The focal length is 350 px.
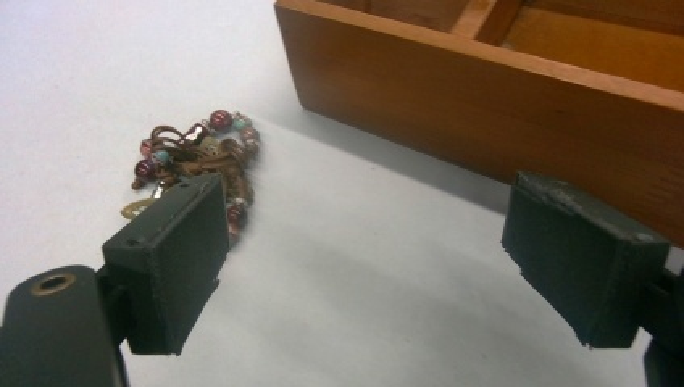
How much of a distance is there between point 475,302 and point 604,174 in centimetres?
5.6

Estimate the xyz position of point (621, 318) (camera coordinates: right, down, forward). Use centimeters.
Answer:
(5.3, 2.4, 6.6)

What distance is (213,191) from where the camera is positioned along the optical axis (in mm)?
87

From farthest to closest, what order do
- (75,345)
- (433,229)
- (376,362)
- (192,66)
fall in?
(192,66) > (433,229) > (376,362) > (75,345)

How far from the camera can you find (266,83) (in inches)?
6.97

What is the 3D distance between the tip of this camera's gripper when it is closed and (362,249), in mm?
20

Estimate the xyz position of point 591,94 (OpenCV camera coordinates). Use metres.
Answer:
(0.065, -0.026, 0.090)

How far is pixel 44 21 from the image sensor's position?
0.749 ft

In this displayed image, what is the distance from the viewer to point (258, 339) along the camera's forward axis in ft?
0.372

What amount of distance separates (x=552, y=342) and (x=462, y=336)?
1.05 inches

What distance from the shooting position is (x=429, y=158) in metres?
0.144

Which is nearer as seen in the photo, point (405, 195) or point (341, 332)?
point (341, 332)

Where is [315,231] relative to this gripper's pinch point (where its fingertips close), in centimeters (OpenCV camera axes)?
(-1.9, 0.8, 1.9)

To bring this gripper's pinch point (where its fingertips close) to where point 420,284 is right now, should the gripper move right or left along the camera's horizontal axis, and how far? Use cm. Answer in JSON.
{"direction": "right", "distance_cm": 1.8}

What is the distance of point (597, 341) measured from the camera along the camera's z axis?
68mm

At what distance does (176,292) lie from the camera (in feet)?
0.226

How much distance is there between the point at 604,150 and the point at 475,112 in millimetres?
38

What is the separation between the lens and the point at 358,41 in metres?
0.115

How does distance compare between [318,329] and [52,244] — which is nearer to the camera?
[318,329]

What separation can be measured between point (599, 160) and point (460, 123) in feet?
0.139

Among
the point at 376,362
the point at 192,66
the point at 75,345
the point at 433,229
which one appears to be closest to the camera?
the point at 75,345

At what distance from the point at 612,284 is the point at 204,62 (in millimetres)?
199

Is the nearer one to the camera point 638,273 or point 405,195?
point 638,273

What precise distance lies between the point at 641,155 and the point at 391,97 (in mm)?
77

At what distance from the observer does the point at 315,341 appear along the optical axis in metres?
0.112

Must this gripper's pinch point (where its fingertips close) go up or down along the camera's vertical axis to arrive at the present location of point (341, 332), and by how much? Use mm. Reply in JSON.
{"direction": "down", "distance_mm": 38}

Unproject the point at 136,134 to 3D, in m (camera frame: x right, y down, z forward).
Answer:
(-0.098, -0.028, 0.166)
